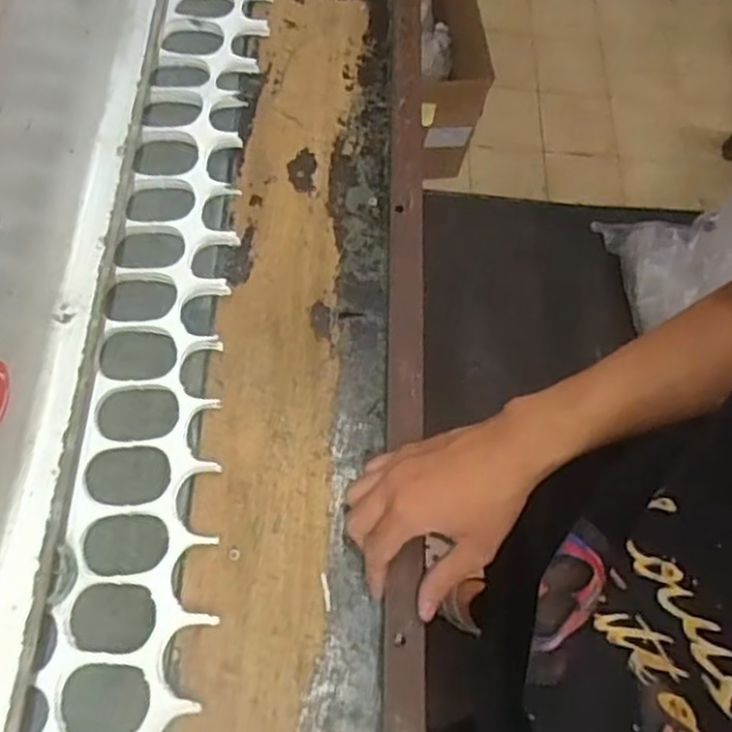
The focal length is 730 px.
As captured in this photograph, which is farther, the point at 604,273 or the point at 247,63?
the point at 604,273

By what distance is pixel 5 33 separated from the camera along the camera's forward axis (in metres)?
0.59

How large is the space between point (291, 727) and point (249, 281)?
330 mm

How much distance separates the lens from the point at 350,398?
1.957 ft

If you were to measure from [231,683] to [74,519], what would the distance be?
157 millimetres

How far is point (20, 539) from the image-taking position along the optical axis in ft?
1.56

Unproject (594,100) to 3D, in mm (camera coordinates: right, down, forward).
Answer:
(622, -731, 1905)

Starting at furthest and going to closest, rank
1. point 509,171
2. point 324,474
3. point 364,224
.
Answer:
point 509,171
point 364,224
point 324,474

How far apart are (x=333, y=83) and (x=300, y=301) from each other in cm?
23.4

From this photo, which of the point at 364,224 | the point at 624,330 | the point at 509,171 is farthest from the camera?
the point at 509,171

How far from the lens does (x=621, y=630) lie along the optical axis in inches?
14.70

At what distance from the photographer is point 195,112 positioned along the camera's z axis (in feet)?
2.13

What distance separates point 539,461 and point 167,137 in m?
0.42

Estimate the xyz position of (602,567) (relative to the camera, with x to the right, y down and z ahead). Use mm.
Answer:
(134, 110, 436)

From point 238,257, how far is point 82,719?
34.8 cm

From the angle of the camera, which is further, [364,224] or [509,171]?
[509,171]

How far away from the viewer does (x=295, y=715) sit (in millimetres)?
531

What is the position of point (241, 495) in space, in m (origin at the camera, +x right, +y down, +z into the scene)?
(-0.095, 0.093, 0.571)

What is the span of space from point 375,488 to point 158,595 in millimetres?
168

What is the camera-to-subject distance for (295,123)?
2.196ft

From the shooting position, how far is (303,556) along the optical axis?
560 millimetres

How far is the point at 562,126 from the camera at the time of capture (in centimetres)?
187.2

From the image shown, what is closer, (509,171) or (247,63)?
(247,63)
